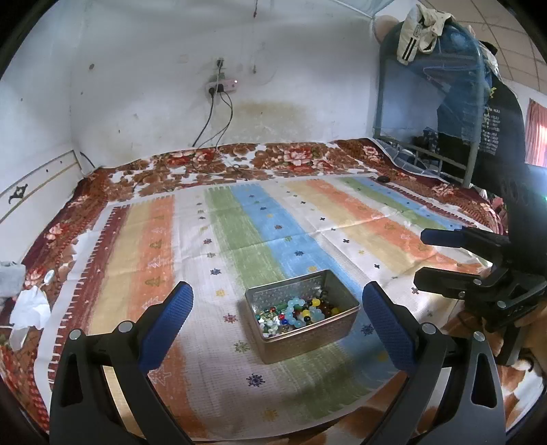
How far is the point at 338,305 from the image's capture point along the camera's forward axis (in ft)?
1.014

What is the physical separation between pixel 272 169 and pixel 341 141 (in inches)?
23.29

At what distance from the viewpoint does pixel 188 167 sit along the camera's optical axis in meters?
0.981

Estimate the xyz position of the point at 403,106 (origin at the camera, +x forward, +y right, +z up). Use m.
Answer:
(1.352, 1.092, 1.034)

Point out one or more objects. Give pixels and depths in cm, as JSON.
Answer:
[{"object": "striped cloth", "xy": [260, 233], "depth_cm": 53.8}, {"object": "silver metal tin", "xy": [309, 342], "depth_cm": 24.9}, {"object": "floral blanket", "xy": [239, 161], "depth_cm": 107.3}]

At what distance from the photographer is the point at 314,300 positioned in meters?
0.326

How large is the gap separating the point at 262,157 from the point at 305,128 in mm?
425

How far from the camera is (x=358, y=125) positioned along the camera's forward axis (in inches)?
55.10

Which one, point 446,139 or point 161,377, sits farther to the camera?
point 446,139

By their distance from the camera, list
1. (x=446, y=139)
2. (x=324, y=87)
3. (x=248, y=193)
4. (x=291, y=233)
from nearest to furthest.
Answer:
(x=291, y=233) → (x=248, y=193) → (x=446, y=139) → (x=324, y=87)

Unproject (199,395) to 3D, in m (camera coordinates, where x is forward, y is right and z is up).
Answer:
(0.187, -0.098, -0.212)

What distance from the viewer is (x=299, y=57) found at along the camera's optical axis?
1.015 m

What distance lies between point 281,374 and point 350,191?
77.0 cm

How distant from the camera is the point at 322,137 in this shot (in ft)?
4.444

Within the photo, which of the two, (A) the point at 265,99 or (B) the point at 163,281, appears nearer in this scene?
(B) the point at 163,281

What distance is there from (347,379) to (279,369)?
96 millimetres

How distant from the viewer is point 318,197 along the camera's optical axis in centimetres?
75.4

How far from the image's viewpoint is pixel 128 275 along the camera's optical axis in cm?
36.4
